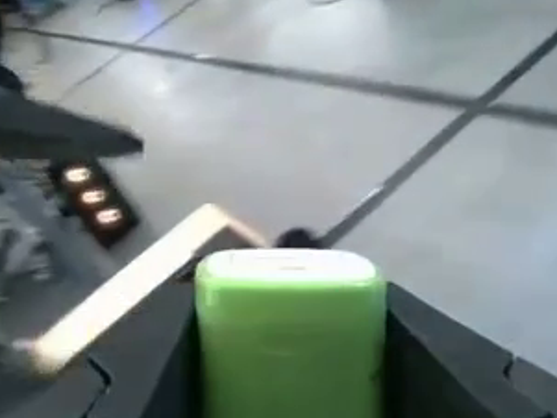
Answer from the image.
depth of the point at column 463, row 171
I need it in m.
Approx. 2.039 meters.
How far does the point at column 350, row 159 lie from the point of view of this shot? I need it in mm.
Approx. 2376 millimeters.
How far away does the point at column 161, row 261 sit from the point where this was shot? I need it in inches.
Approx. 32.6 inches.
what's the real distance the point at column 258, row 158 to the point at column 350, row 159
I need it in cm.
Approx. 50.7 centimeters.
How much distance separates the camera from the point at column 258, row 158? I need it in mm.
Approx. 2717 millimeters.
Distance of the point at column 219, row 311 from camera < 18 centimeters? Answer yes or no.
Yes.
